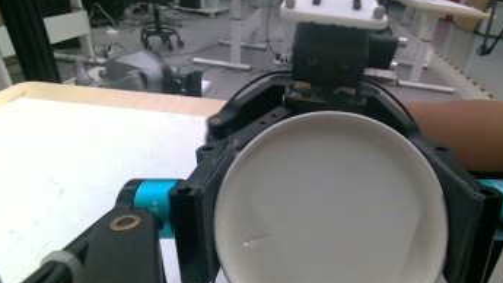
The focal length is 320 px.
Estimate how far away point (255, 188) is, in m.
0.085
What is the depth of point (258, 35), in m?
3.368
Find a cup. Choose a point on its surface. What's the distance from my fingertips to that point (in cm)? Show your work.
Where the fingertips would meet: at (320, 179), depth ≈ 11.4 cm
Cup: at (330, 225), depth ≈ 8.4 cm
Ahead = object depth - fingertip depth = 8.4 - 11.4 = -3.0 cm
Right of the fingertips ≈ 0.0 cm
Down from the fingertips ≈ 1.0 cm
Straight-line distance = √(ahead² + right² + down²) = √((-3.0)² + 0.0² + 1.0²) = 3.2 cm
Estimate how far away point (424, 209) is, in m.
0.084
